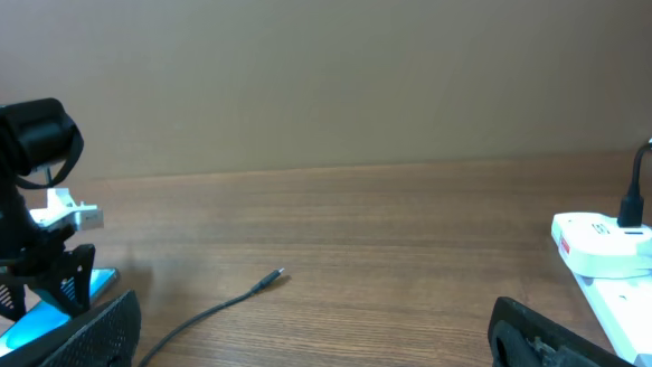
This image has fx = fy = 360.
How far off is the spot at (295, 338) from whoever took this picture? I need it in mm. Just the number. 319
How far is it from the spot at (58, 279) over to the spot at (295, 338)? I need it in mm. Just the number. 228
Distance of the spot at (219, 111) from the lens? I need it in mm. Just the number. 642
